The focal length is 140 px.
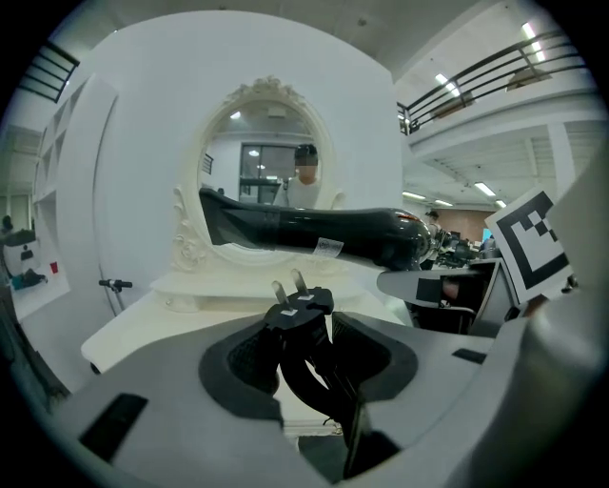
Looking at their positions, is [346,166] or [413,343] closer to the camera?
[413,343]

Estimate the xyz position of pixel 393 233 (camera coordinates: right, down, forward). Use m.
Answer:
(0.098, -0.011, 0.146)

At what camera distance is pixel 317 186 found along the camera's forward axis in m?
0.49

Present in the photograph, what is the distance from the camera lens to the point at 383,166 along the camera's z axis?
0.54 meters

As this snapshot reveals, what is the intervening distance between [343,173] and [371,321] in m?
0.52

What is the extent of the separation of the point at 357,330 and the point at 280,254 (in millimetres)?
423

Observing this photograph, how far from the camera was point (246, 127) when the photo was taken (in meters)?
0.43

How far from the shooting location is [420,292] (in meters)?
0.11

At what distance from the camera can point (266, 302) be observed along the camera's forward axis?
45.0 cm

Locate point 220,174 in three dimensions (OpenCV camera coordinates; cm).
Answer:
(-31.4, -24.9, 45.5)

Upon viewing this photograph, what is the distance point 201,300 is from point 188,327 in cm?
9.9

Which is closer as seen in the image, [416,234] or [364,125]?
[416,234]

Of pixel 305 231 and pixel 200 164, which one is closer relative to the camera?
pixel 305 231

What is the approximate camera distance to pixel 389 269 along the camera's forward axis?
0.528ft

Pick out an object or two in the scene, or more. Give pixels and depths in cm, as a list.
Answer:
- plug [300,303]: 10.2 cm

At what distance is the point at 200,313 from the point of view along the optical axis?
384mm

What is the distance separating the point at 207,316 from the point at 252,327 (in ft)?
1.47

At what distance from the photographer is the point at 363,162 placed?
507 millimetres
